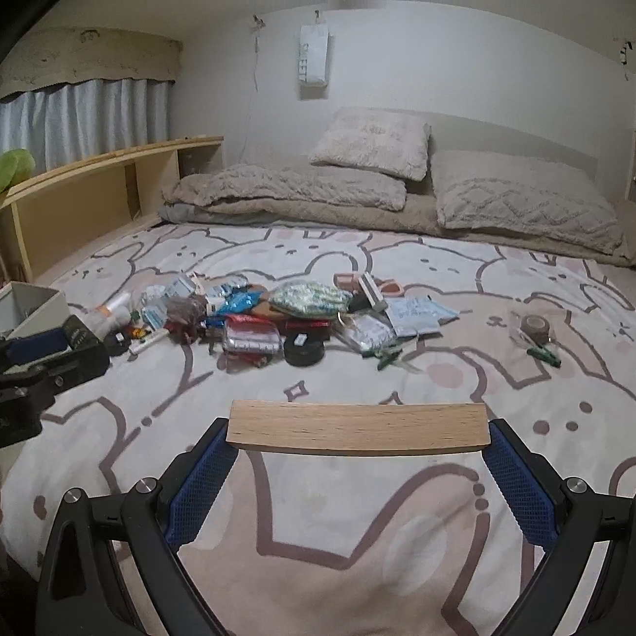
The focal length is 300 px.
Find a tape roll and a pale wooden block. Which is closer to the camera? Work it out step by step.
Tape roll: pixel (534, 325), depth: about 39.4 cm
Pale wooden block: pixel (356, 428), depth: about 10.3 cm
Compare the depths: 10.3 < 39.4
Closer: pale wooden block
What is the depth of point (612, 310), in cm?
47.3
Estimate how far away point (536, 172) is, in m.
0.803
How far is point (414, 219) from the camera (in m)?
0.802
